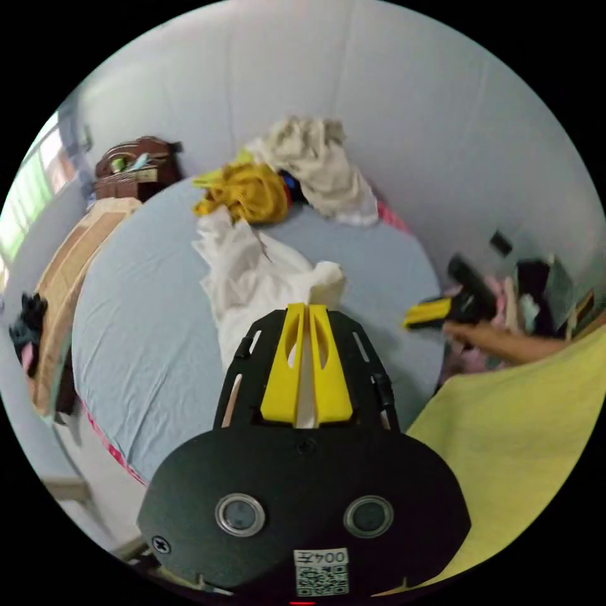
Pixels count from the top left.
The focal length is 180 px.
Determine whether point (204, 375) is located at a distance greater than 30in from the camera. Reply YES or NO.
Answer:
NO.
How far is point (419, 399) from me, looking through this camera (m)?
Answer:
It's 0.477m away.
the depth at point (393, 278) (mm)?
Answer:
Roughly 678mm.
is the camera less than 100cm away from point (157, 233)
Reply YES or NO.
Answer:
YES.
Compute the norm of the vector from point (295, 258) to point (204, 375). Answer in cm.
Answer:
49.0cm
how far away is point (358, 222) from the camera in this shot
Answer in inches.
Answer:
Estimated at 31.2in.
